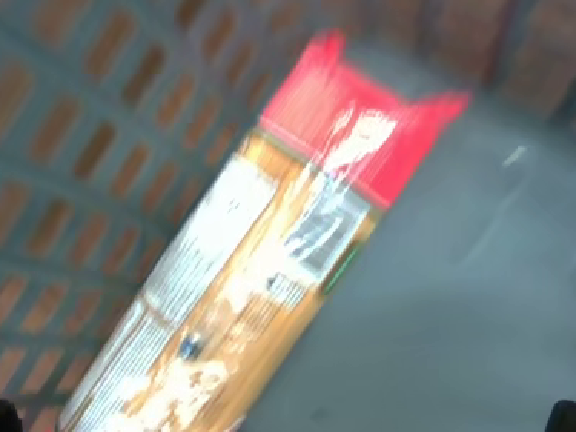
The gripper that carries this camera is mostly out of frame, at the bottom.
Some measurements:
How much further along its pointing direction must the tool tip go to reach the level of the long orange-red package seen at column 321, row 166?
Answer: Approximately 0.15 m.
For a straight-on approach to the long orange-red package seen at column 321, row 166, what lateral and vertical repositioning does the gripper need first?
Answer: Right 0.02 m; up 0.01 m.
